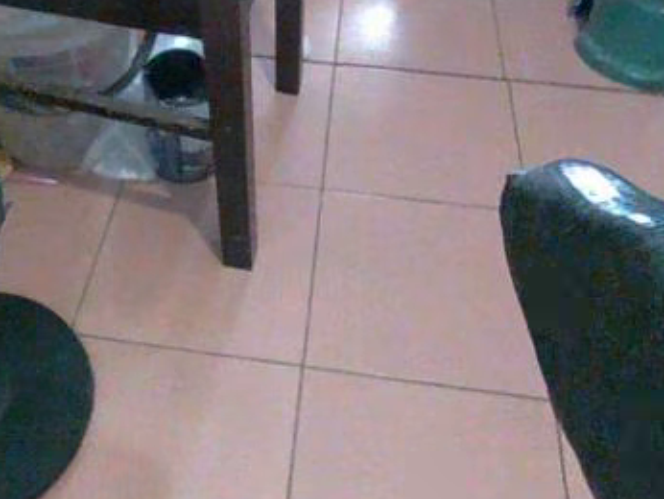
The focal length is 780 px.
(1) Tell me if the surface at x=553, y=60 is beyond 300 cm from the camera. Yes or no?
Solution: No.
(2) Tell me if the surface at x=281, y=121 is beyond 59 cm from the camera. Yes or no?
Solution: Yes.
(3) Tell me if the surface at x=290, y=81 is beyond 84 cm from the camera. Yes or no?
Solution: Yes.
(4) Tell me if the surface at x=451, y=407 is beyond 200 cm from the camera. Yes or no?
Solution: No.
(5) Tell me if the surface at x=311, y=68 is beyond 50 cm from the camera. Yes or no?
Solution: Yes.
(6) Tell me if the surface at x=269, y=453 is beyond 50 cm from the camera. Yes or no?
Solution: Yes.
